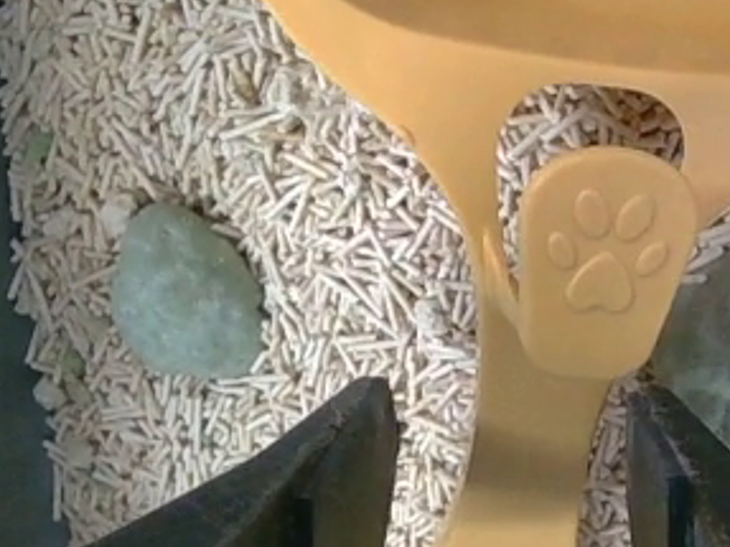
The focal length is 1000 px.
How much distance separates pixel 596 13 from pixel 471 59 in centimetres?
2.4

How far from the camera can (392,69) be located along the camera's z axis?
118 mm

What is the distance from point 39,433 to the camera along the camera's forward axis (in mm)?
230

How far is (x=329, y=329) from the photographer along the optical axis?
0.603ft

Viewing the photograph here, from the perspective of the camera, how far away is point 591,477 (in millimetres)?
169

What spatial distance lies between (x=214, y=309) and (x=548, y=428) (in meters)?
0.07

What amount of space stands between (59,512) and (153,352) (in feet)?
0.20

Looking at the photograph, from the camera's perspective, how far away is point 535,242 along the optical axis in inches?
4.32

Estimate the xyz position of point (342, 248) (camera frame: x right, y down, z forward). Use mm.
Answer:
(-3, -4, 176)

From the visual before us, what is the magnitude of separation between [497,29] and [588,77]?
1.3cm

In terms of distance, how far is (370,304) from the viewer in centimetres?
17.8

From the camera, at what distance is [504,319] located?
0.13 m

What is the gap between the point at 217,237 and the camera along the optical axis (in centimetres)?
19.1

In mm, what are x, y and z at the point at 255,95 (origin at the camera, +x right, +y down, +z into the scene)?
(-18, -30, 174)

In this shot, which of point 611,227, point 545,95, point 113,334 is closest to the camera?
point 611,227

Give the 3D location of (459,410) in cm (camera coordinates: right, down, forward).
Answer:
(1.7, 2.4, 17.5)

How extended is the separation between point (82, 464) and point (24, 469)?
0.040 ft

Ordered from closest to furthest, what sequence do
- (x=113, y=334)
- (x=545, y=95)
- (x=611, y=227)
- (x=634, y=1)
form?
(x=611, y=227) < (x=634, y=1) < (x=545, y=95) < (x=113, y=334)

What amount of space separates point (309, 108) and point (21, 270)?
0.258 ft

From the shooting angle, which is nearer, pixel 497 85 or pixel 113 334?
pixel 497 85

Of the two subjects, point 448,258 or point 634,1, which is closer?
point 634,1

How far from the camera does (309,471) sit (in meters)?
0.11

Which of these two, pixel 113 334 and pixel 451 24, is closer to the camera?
pixel 451 24
